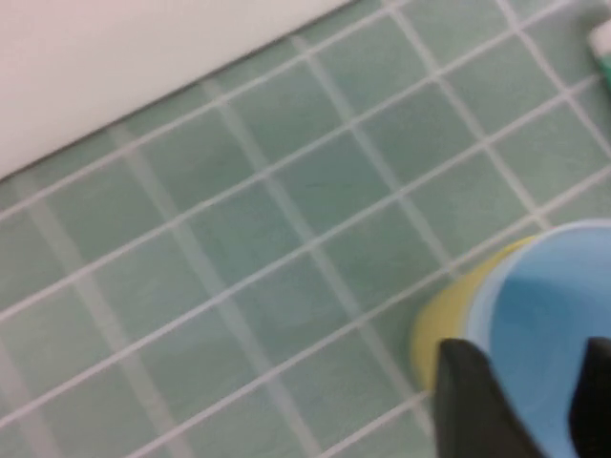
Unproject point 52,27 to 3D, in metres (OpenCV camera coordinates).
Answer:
(-0.097, -0.080, 0.224)

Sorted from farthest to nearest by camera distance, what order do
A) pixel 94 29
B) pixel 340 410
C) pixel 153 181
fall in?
pixel 153 181
pixel 340 410
pixel 94 29

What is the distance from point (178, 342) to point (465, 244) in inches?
5.93

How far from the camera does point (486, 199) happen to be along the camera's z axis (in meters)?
0.30

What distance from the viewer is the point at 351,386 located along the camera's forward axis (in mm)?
278

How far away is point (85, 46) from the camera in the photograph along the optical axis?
244 mm

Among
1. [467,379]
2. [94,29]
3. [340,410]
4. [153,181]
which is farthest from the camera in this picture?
[153,181]

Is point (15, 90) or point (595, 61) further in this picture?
point (595, 61)

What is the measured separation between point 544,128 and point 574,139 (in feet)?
0.05

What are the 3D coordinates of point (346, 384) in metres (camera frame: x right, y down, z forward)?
(0.018, 0.071, 0.278)

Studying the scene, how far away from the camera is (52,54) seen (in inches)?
9.40

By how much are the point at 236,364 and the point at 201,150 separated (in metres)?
0.11

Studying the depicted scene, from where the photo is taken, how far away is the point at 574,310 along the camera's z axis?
0.21 metres

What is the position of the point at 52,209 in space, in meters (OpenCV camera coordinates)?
(-0.129, -0.013, 0.297)

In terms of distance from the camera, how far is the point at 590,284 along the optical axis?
20.1 cm

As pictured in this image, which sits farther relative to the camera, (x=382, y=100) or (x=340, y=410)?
(x=382, y=100)

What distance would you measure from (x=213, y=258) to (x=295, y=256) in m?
0.04

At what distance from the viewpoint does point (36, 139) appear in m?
0.29

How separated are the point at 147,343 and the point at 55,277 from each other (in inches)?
2.25

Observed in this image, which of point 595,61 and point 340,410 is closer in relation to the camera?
point 340,410

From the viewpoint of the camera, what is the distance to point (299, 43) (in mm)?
321

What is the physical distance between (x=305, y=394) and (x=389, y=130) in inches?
5.62

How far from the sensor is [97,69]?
26.2 centimetres
